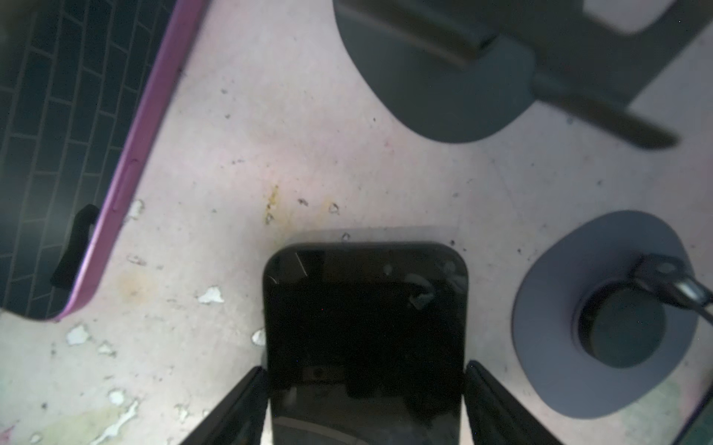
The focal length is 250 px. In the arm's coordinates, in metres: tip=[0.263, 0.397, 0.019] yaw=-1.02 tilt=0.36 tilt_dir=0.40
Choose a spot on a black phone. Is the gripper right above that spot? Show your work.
Black phone: pixel (365, 327)
Going straight down, the gripper lands at: (359, 375)
Offset right in the picture ≈ 0.002 m
Offset up in the picture ≈ 0.020 m
Picture right, in the arm's axes = (cos(yaw), sin(yaw)) = (cos(-1.02), sin(-1.02)) = (0.523, -0.852)
Picture up, in the arm's axes = (-sin(yaw), cos(yaw)) = (0.852, 0.523)
Move = offset right × picture right + offset up × picture up = 0.002 × (0.523, -0.852) + 0.020 × (0.852, 0.523) = (0.018, 0.009) m
Goal = tip + move = (0.263, 0.397) + (0.018, 0.009) = (0.281, 0.406) m
Length of the move = √(0.018² + 0.009²) = 0.02012 m
Lined up (within 0.02 m)? 0.02012 ≥ 0.02, so no
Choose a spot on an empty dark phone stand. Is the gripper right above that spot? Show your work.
Empty dark phone stand: pixel (443, 84)
Going straight down, the gripper lands at: (359, 375)
Offset right in the picture ≈ 0.030 m
Offset up in the picture ≈ 0.099 m
Picture right, in the arm's axes = (cos(yaw), sin(yaw)) = (cos(-1.02), sin(-1.02)) = (0.523, -0.852)
Picture up, in the arm's axes = (-sin(yaw), cos(yaw)) = (0.852, 0.523)
Move = offset right × picture right + offset up × picture up = 0.030 × (0.523, -0.852) + 0.099 × (0.852, 0.523) = (0.100, 0.026) m
Goal = tip + move = (0.263, 0.397) + (0.100, 0.026) = (0.363, 0.423) m
Length of the move = √(0.100² + 0.026²) = 0.103 m
Lined up (within 0.02 m)? 0.103 ≥ 0.02, so no
